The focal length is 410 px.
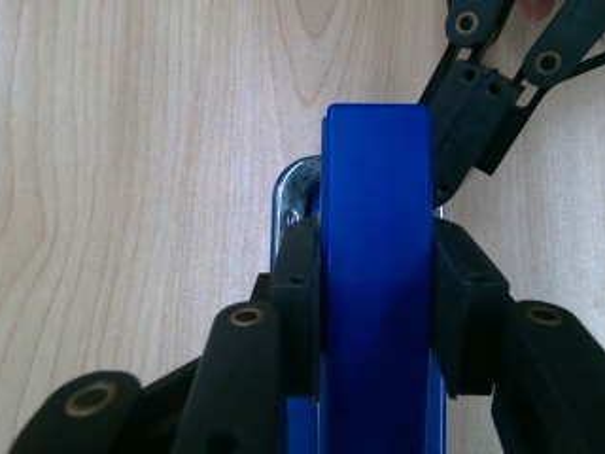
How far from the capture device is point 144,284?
0.480 feet

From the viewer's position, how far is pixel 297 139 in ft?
0.50

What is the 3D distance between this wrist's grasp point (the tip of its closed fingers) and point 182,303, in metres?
0.07

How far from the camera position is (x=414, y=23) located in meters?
0.16

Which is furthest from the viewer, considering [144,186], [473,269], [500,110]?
[144,186]

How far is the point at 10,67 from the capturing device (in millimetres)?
168

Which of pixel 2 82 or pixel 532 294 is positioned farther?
pixel 2 82

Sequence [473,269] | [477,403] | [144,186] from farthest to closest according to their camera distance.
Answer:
1. [144,186]
2. [477,403]
3. [473,269]

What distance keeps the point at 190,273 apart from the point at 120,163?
5.0 cm

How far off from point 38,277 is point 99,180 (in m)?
0.04

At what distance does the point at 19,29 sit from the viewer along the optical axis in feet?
0.56

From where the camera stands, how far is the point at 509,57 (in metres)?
0.15

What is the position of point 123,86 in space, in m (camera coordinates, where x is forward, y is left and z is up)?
(0.162, 0.069, 0.054)

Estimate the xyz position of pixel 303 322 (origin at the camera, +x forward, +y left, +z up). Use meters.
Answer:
(0.067, 0.000, -0.016)

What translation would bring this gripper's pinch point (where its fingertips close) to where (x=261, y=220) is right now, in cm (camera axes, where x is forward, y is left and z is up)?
(3.5, 3.1, 1.0)

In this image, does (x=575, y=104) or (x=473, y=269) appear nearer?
(x=473, y=269)

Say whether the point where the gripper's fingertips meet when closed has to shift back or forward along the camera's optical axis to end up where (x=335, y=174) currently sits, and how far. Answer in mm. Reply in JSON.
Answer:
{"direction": "back", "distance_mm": 35}

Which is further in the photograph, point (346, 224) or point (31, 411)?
point (31, 411)

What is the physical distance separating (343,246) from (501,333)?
30mm

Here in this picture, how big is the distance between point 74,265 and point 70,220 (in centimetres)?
1.7

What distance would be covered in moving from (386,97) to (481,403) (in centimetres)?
11.2

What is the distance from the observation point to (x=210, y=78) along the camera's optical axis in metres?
0.16

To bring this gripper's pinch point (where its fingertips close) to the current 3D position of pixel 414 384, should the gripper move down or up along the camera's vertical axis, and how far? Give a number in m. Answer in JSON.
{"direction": "down", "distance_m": 0.021}

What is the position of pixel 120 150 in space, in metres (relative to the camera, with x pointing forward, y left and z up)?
(0.157, 0.068, 0.029)

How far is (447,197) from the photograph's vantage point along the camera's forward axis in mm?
96

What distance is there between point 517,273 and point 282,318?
4.08 inches

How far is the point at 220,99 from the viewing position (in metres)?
0.16
